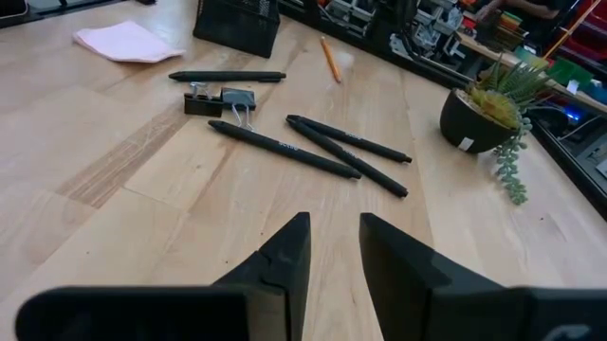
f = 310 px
Measured from the fingertips, the black pen at (229, 129) is 0.183 m away.
